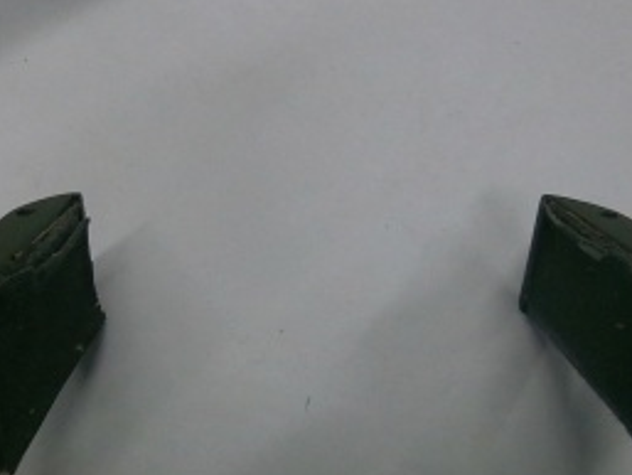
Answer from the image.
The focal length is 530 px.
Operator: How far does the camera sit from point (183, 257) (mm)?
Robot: 101 millimetres
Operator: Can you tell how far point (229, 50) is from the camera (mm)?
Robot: 124 millimetres
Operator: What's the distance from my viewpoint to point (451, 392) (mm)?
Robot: 96 millimetres
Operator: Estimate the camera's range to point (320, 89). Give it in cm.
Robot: 12.1 centimetres
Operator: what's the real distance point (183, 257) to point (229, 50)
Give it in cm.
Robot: 5.3 centimetres
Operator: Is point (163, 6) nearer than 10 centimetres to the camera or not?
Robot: no
